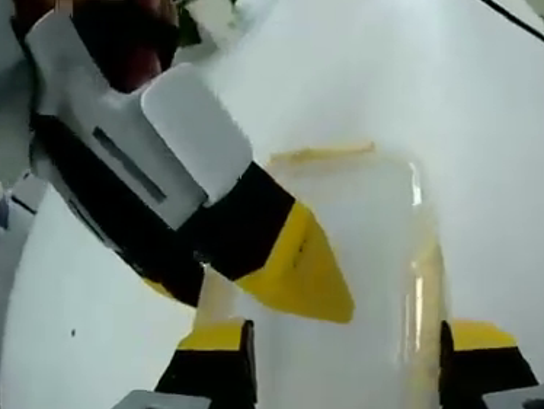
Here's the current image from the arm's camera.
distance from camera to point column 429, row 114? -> 22.4 cm
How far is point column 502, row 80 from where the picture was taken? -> 19.8 cm
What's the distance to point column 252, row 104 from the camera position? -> 36.2 cm
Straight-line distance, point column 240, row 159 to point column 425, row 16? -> 36.0 cm
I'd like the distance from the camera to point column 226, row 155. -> 7.4 cm
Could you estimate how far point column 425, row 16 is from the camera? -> 29.2 cm
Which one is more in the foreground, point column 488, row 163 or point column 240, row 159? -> Point column 240, row 159
